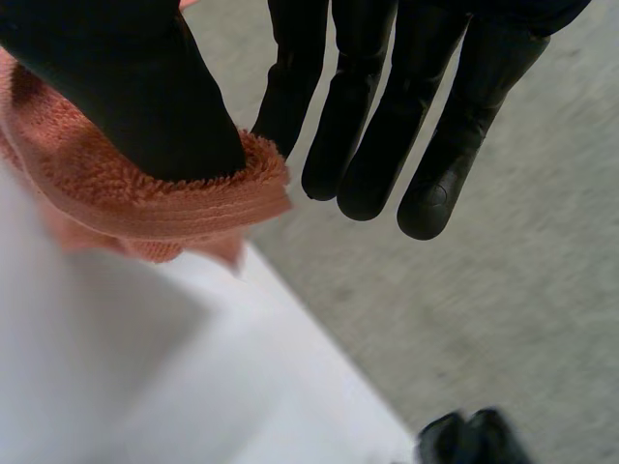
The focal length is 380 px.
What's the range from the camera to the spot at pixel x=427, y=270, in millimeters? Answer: 618 millimeters
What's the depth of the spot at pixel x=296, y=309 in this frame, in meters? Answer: 0.664 meters
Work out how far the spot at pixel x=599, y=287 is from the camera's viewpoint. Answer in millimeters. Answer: 534 millimeters
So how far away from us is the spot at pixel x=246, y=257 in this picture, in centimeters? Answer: 67.0 centimeters
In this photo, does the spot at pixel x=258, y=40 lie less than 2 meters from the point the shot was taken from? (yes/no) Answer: Yes
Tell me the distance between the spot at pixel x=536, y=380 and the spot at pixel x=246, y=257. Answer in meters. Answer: 0.492 meters
